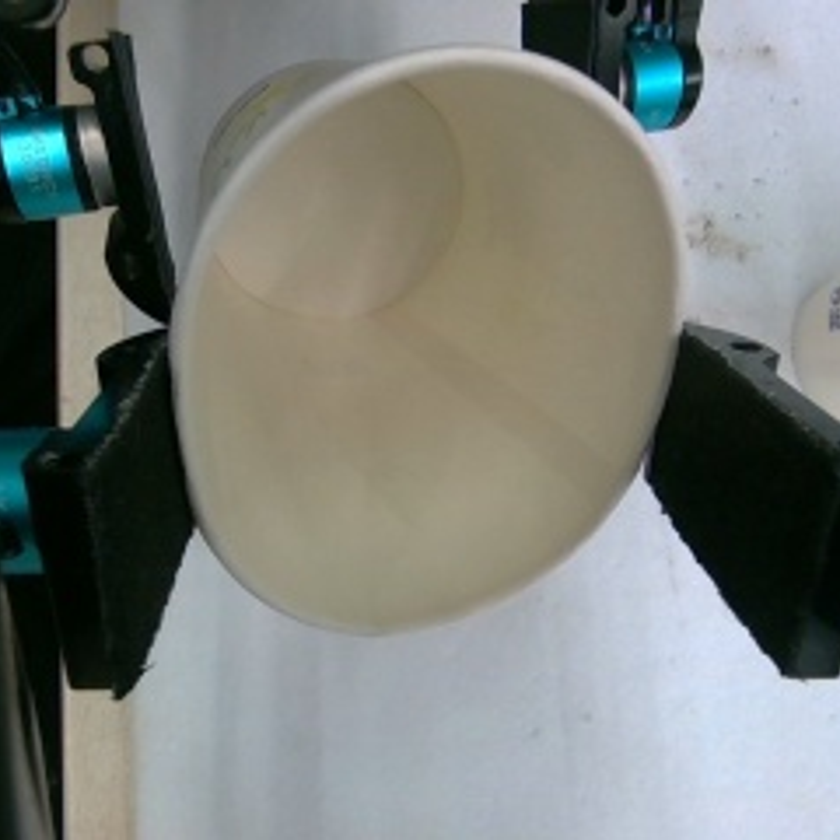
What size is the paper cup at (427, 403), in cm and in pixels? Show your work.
Physical size ≈ 6.8 cm
Edge pixels: (427, 50), (427, 624)
Size in the image = 624 - 50 = 574 px
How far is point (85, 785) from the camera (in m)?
0.170
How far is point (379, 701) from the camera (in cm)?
18.6
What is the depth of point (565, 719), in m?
0.193
